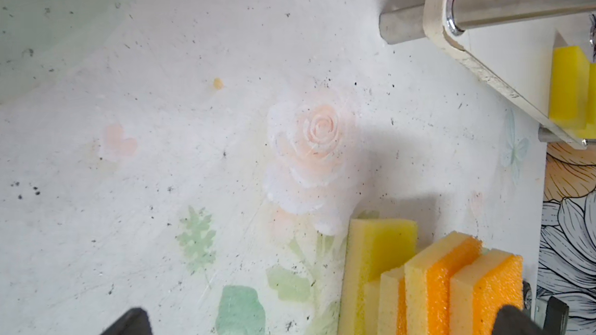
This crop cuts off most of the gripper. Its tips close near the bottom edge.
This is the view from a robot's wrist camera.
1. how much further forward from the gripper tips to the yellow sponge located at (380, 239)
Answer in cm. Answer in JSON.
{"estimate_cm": 14.8}
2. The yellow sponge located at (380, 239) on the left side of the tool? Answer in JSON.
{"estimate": false}
